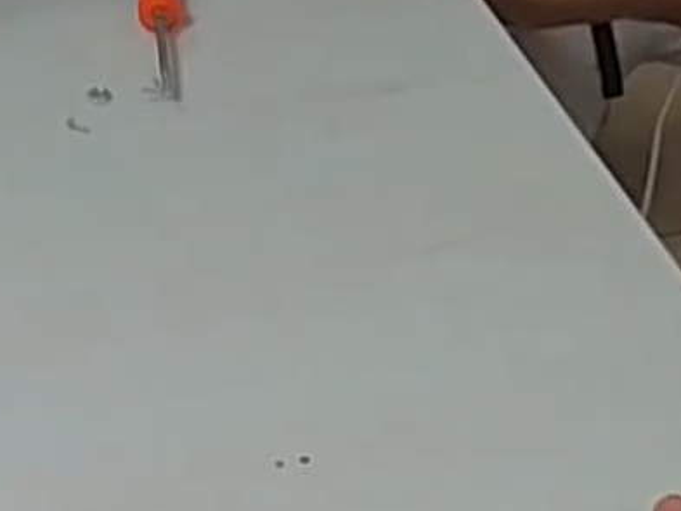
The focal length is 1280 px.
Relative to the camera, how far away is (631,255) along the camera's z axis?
1.989 ft

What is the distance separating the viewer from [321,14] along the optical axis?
778 mm

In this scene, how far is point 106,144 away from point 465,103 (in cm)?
19.7

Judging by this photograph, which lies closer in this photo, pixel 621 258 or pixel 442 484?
pixel 442 484

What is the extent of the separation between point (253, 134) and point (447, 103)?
0.354 ft

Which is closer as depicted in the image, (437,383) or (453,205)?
(437,383)

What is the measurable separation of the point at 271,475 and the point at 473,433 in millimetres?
91

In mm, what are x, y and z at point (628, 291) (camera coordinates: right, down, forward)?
(131, 17, 593)

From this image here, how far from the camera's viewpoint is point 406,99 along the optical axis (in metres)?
0.713

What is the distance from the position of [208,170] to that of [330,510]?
0.216m

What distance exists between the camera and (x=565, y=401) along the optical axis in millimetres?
567

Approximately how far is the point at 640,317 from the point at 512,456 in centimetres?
9.1

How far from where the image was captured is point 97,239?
62.9 cm

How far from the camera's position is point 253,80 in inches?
28.65

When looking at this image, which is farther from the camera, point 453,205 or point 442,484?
point 453,205

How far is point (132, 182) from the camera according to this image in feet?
2.182

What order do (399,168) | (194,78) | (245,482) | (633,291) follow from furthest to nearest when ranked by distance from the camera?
(194,78)
(399,168)
(633,291)
(245,482)

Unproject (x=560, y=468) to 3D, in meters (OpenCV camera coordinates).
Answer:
(0.093, 0.091, 0.549)

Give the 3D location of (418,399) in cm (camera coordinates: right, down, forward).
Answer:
(3.4, 6.4, 56.5)

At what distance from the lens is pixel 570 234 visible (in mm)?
614

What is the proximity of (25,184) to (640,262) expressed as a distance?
30.9 cm

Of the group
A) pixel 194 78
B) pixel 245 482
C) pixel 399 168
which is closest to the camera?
pixel 245 482

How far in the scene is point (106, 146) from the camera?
2.252 feet
